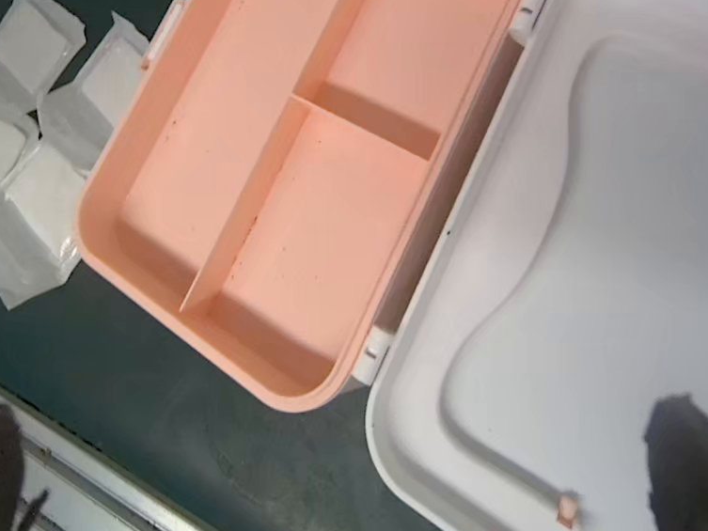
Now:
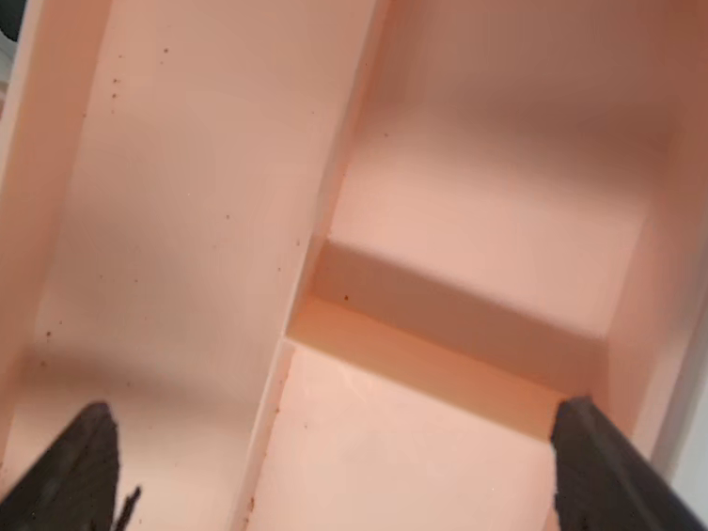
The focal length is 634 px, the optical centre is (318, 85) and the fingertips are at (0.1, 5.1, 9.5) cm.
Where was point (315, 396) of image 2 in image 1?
[302, 163]
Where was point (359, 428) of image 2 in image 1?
[321, 177]
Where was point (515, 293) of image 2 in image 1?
[408, 111]
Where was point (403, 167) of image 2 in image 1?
[366, 49]
